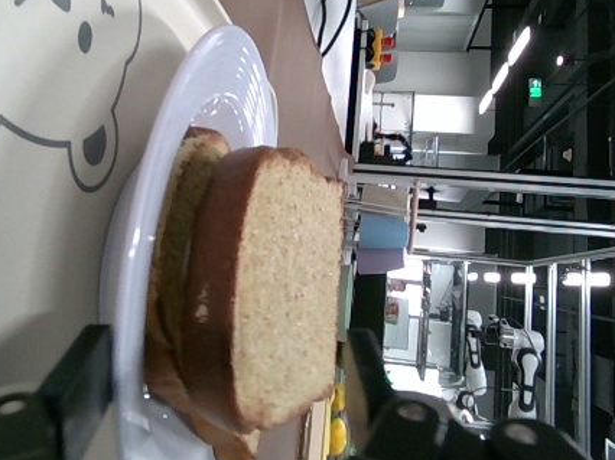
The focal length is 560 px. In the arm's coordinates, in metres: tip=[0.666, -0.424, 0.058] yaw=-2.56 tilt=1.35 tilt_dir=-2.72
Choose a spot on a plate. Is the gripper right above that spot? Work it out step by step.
Plate: at (237, 103)
Going straight down, the gripper lands at: (42, 346)
Offset right in the picture ≈ 0.136 m
Offset up in the picture ≈ 0.058 m
Picture right, in the arm's axes = (cos(yaw), sin(yaw)) = (cos(-2.56), sin(-2.56)) = (-0.836, -0.549)
Picture up, in the arm's axes = (-sin(yaw), cos(yaw)) = (0.549, -0.836)
Move = offset right · picture right + offset up · picture up = 0.136 · (-0.836, -0.549) + 0.058 · (0.549, -0.836) = (-0.082, -0.123) m
New position = tip + move = (0.666, -0.424) + (-0.082, -0.123) = (0.584, -0.547) m
Distance to move = √((-0.082)² + (-0.123)²) = 0.148 m
Lined up (within 0.02 m)? 0.148 ≥ 0.02, so no
